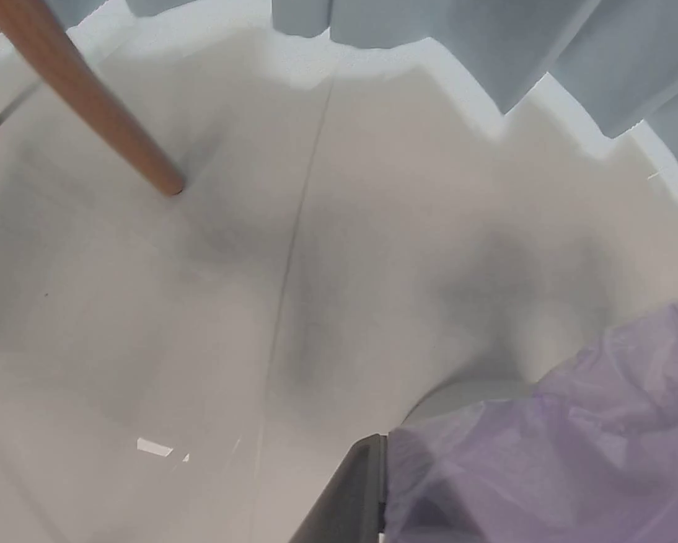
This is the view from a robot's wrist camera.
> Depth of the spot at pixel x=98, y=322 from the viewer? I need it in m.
Looks like 0.265m.
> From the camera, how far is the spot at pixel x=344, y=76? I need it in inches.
Roughly 12.8in.
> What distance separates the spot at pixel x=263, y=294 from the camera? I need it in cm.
It's about 28.0cm away.
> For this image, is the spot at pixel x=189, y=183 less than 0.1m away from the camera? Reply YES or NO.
NO
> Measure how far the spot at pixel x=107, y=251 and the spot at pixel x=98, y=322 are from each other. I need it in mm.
roughly 67mm
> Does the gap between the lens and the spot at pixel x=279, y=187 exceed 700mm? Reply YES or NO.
NO
